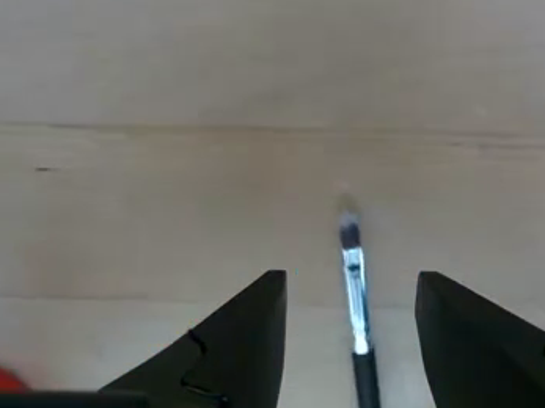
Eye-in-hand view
Estimate, in the real 3D scene, the distance from the spot at x=402, y=217 to the brush seen at x=357, y=333. Round it.
Approximately 3 cm.
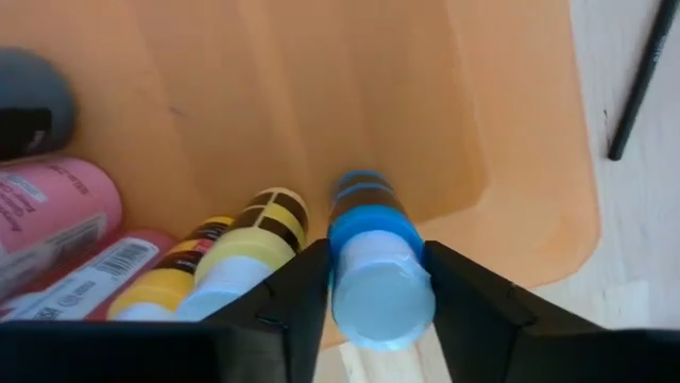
Estimate, in the real 3D scene, the distance from the blue paint bottle seen at x=371, y=250 to the spot at x=231, y=68. Round it.
Approximately 12 cm.
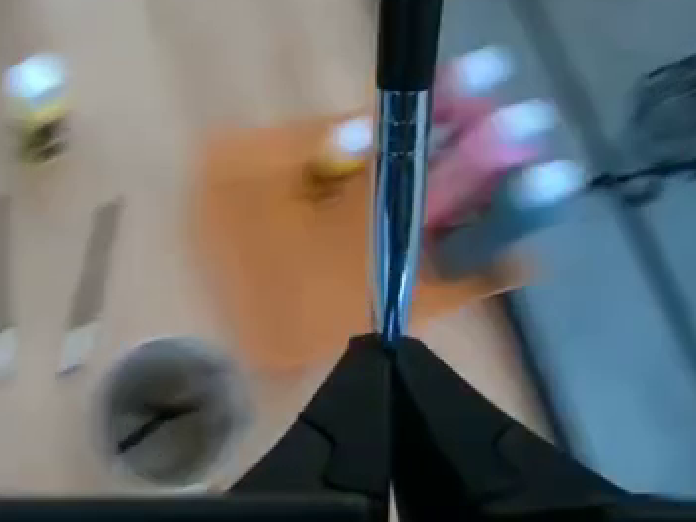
Estimate, in the real 3D scene, the distance from the thin paintbrush seen at x=391, y=203 to the silver ferrule seen at x=389, y=310. Round it.
Approximately 2 cm.
